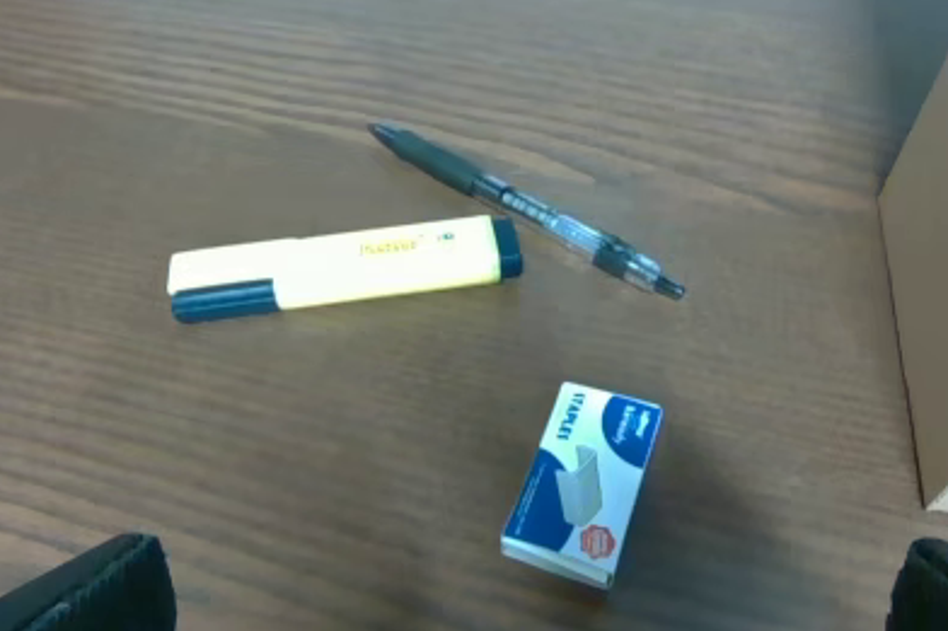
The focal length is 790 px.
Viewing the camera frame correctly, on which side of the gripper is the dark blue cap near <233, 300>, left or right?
left

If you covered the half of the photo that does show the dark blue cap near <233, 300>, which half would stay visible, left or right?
right

